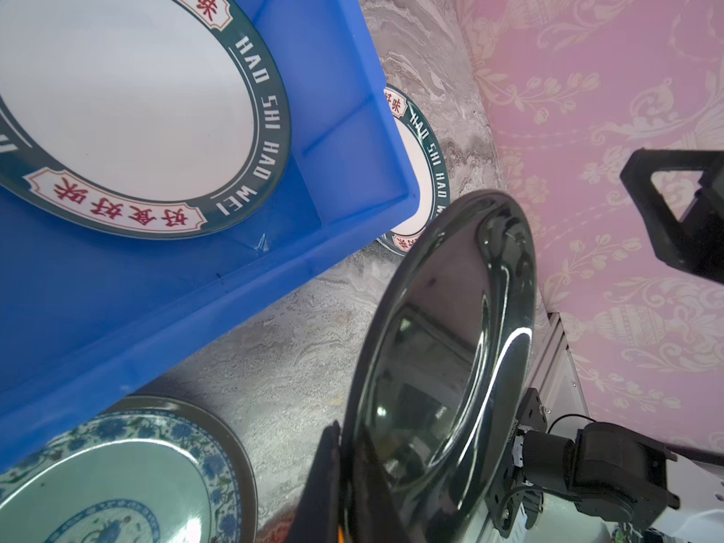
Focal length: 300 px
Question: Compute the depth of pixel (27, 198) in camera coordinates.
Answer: Roughly 12.5 cm from the viewpoint.

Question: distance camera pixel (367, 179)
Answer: Looks like 21.1 cm.

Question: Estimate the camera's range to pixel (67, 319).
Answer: Roughly 14.7 cm.

